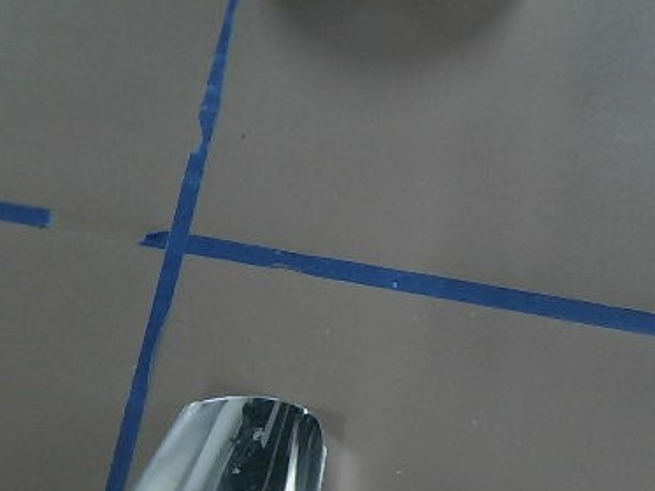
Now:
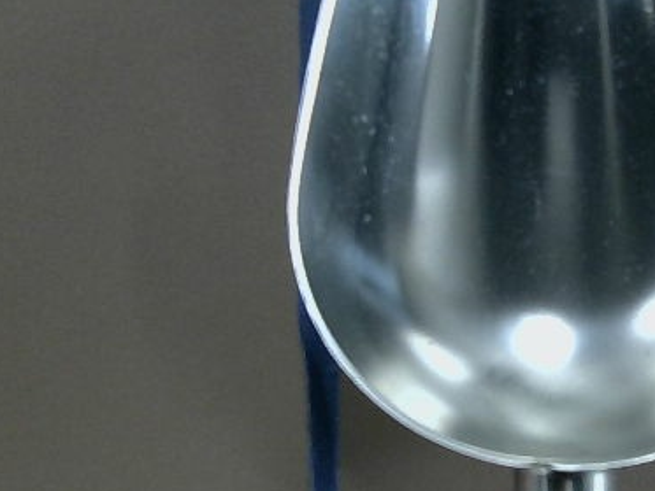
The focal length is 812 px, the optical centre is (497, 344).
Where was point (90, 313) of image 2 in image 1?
out of view
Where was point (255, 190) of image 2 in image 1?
out of view
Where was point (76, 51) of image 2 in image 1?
[10, 474]
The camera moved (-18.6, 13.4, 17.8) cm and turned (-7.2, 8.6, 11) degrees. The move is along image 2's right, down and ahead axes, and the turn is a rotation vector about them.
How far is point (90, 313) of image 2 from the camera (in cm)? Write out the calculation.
Match in image 1: out of view, so can't triangulate
Depth by eye ≈ 19.0 cm
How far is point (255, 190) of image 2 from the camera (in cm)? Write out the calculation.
Match in image 1: out of view, so can't triangulate
Depth by eye ≈ 18.9 cm
